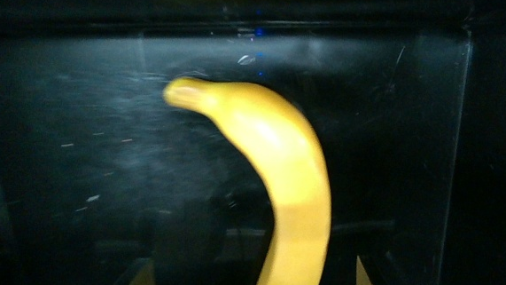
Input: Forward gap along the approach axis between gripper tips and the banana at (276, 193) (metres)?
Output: About 0.026 metres, forward only.
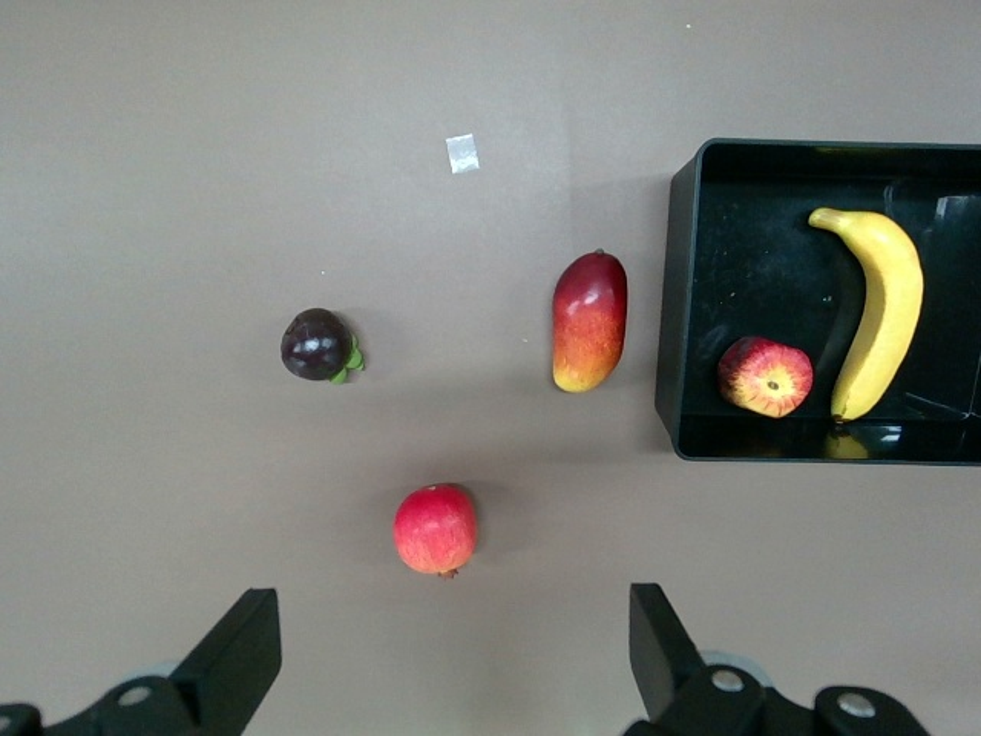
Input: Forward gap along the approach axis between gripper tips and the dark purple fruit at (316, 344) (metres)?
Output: About 0.338 metres, forward only.
